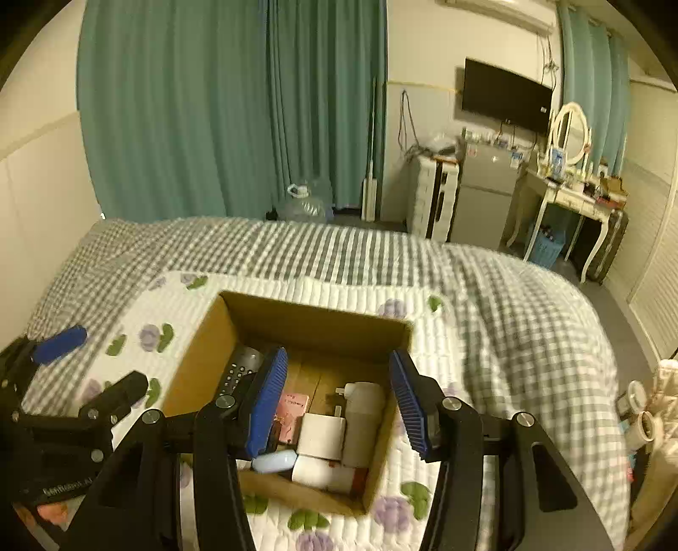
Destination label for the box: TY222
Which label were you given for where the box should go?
The box should go to the place labelled TY222.
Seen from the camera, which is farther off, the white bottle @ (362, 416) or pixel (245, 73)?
Pixel (245, 73)
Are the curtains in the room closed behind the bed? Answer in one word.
Yes
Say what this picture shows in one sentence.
It shows a bedroom where black grippers with blue pads are held around a cardboard box of small items on a bed.
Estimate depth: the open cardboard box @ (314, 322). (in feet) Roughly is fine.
1 ft
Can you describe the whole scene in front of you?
An open cardboard box holding assorted small items sits on a floral quilted cloth on top of a grey and white checked bed cover, with black gripper parts with blue pads in the foreground. Behind the bed are long green curtains, a wall-mounted TV, a small fridge and a white dressing table with an oval mirror.
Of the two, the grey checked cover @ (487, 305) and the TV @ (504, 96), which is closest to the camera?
The grey checked cover
